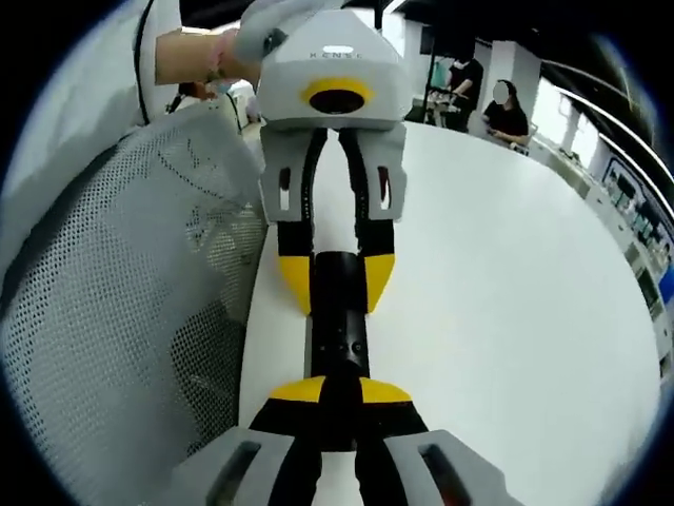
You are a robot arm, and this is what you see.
[request] Let me know the depth of the spot at (471,122). Give it in centimetres. Leave out the unit.
[reply] 134.9
[request] I'd like the distance from the camera to the remote at (339,327). Give it in centimetres. Leave out the unit.
[reply] 15.2
[request] What's the camera depth reading for the spot at (502,300) in centimetres? Leave out the unit.
[reply] 17.7
